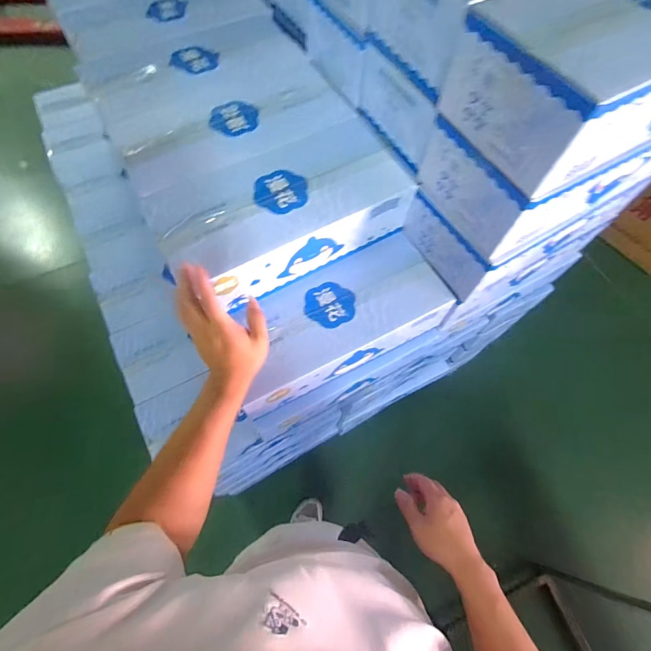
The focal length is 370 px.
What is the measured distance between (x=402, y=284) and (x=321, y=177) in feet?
0.75

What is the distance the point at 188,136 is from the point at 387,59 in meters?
0.34

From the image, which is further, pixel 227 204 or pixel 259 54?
pixel 259 54

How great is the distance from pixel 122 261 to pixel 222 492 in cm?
69.6

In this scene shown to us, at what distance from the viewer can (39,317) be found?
1524 mm

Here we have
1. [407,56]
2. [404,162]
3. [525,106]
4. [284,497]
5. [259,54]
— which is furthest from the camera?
[284,497]

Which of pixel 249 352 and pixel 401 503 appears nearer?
pixel 249 352

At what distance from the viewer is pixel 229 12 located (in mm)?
805

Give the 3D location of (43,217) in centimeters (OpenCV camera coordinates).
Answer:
(-155.7, -59.3, 202.2)

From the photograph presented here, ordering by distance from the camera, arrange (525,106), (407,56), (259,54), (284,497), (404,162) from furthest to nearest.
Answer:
(284,497) > (259,54) > (404,162) > (407,56) > (525,106)

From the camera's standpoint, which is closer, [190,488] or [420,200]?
[190,488]

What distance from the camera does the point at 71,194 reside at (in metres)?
1.00

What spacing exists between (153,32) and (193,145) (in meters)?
0.36

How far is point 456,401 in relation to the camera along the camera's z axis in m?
1.87

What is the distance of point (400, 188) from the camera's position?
0.59 meters

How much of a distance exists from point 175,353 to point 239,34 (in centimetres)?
70.0

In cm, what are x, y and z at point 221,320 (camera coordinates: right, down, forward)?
(-12.7, -0.6, 44.8)

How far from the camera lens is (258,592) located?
266 mm

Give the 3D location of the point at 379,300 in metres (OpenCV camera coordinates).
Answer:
(0.094, -0.044, 0.640)

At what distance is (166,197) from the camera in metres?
0.56

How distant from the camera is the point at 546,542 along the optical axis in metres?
1.71

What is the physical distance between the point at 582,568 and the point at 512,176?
1.99 metres

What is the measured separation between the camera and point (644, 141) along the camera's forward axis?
47.1 cm
